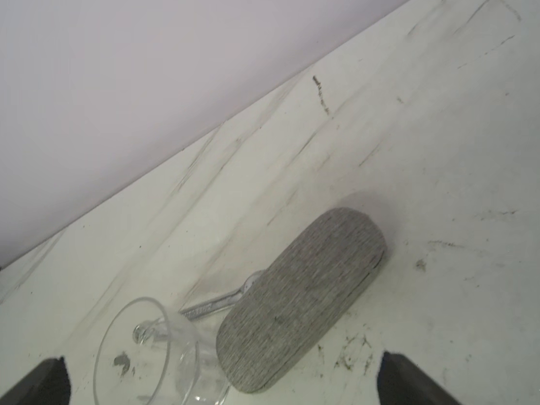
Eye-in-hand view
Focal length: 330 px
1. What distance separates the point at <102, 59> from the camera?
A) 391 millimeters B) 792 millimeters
A
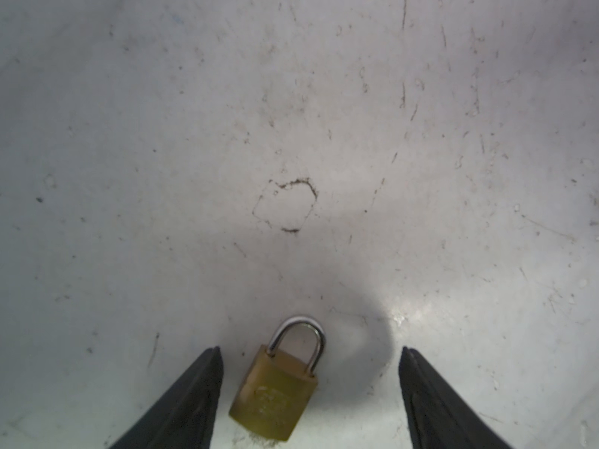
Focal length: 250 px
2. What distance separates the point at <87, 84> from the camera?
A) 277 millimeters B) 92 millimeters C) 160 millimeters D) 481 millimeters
B
